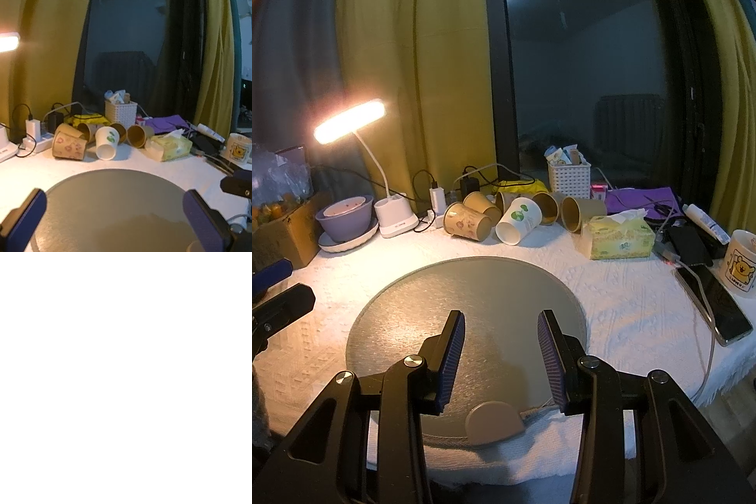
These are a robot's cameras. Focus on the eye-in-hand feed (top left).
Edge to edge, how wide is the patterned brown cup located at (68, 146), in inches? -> approximately 2.4in
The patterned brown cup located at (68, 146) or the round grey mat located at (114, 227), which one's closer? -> the round grey mat
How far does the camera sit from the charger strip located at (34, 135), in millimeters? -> approximately 481mm
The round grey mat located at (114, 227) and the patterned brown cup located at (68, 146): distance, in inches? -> approximately 9.7in
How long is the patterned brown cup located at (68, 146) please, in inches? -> approximately 3.4in
